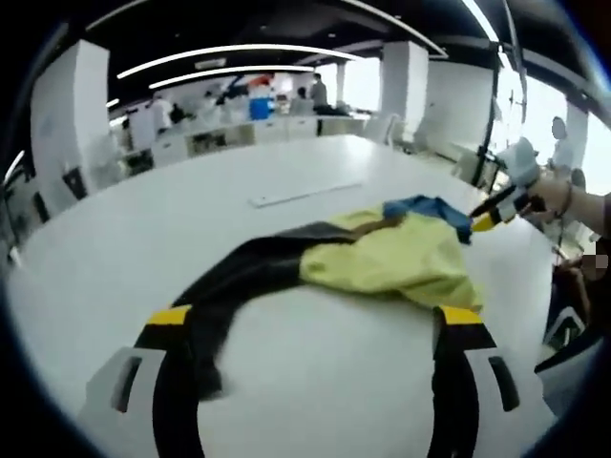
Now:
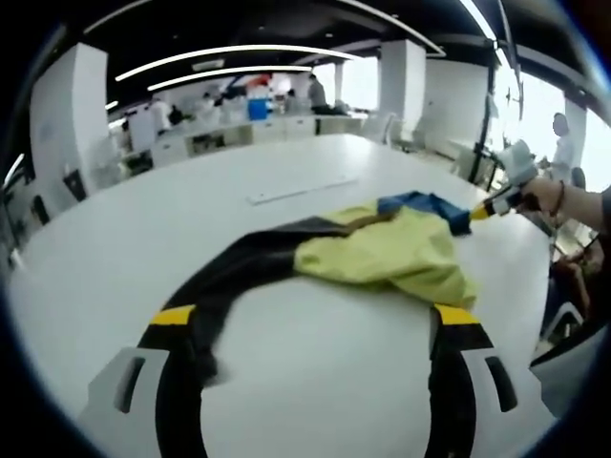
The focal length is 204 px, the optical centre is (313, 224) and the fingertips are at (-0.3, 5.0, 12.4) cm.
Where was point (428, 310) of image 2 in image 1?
[432, 315]
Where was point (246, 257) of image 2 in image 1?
[249, 264]
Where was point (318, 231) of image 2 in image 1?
[324, 237]
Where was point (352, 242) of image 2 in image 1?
[359, 249]
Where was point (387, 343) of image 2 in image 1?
[394, 353]
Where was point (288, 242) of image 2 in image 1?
[293, 249]
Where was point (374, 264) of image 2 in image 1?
[382, 273]
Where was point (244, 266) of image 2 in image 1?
[247, 274]
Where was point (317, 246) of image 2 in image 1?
[323, 253]
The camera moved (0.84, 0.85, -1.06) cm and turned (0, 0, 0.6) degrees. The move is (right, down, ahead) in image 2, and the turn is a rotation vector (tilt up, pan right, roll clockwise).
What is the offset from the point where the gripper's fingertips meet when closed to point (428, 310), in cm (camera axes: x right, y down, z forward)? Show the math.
In image 1: (432, 315)
Lens distortion: too large to triangulate
Estimated depth ≈ 21.1 cm
Right of the camera ≈ 14.6 cm
Down from the camera ≈ 11.0 cm
Offset = (right, down, depth) - fingertips = (14.6, 11.0, 21.1) - (-0.3, 5.0, 12.4) = (14.9, 6.0, 8.7) cm
Is that point where the fingertips would close? no
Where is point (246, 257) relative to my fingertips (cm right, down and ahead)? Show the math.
In image 1: (249, 264)
Lens distortion: small
With the camera's turn undone = (249, 264) rotated by (0, 0, -0.6) degrees = (249, 265)
Disparity in y = 265 - 257 = 8 px, too small to triangulate
Estimated depth ≈ 26.3 cm
Right of the camera ≈ -9.0 cm
Down from the camera ≈ 4.5 cm
Offset = (right, down, depth) - fingertips = (-9.0, 4.5, 26.3) - (-0.3, 5.0, 12.4) = (-8.7, -0.5, 13.9) cm
Is that point where the fingertips would close? no
